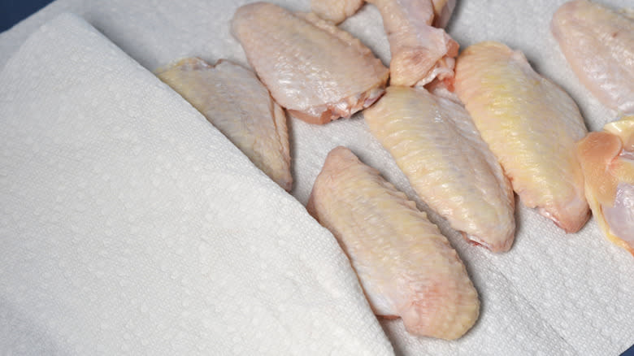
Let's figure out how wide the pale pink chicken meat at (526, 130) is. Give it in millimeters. About 42 mm across.
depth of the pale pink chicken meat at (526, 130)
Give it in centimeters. Roughly 45.8 cm from the viewpoint.
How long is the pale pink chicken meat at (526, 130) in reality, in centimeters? 9.2 cm or so.
